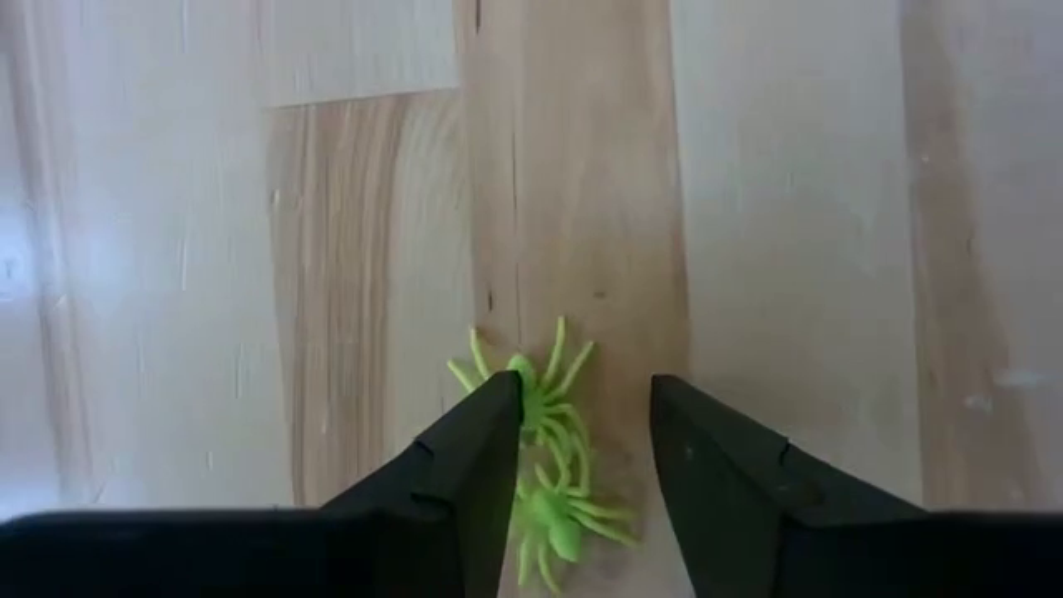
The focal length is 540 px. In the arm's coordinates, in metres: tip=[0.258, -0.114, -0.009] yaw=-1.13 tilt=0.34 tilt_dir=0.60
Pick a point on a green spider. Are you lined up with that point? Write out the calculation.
Green spider: pixel (555, 512)
Where the gripper would land: (585, 397)
Error right in the picture ≈ -0.007 m
Error up in the picture ≈ -0.024 m
Picture right, in the arm's axes = (cos(yaw), sin(yaw)) = (cos(-1.13), sin(-1.13)) = (0.427, -0.904)
Picture up, in the arm's axes = (-sin(yaw), cos(yaw)) = (0.904, 0.427)
Move = error right × picture right + error up × picture up = -0.007 × (0.427, -0.904) + (-0.024) × (0.904, 0.427) = (-0.025, -0.004) m
New position = tip + move = (0.258, -0.114) + (-0.025, -0.004) = (0.233, -0.118) m
Distance to move = √((-0.025)² + (-0.004)²) = 0.025 m
Lined up (within 0.02 m)? 0.025 ≥ 0.02, so no
